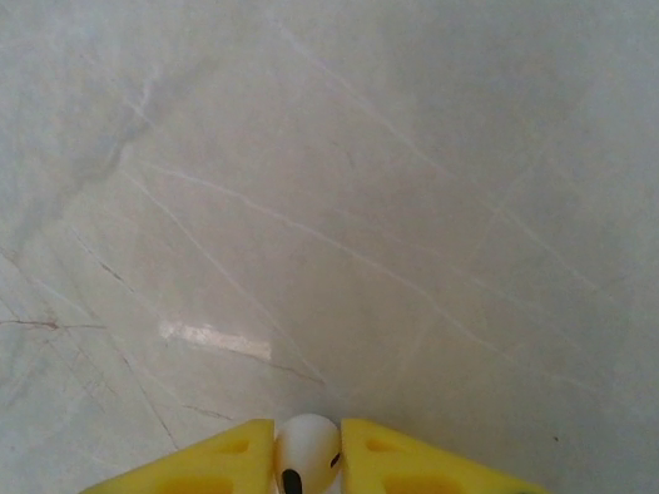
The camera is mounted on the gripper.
Kindly provide the distance between the spot at (281, 183) and the spot at (306, 457).
1.9 inches.
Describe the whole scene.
A gripper with two yellow fingers is at the bottom of the view, with a small rounded white object between them. Beyond it is a glossy, marble-like surface that is otherwise mostly bare, with a bright patch of reflected light.
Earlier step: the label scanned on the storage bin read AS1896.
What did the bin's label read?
The storage bin's label read AS1896.
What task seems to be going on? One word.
Grasping
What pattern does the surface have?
It has a marble-like pattern of pale veins, with some reddish-brown lines on the left.
How far does the camera sit from the spot at (281, 183)?
3.2 inches.
What is the depth value of the spot at (306, 457)?
3.4 inches.
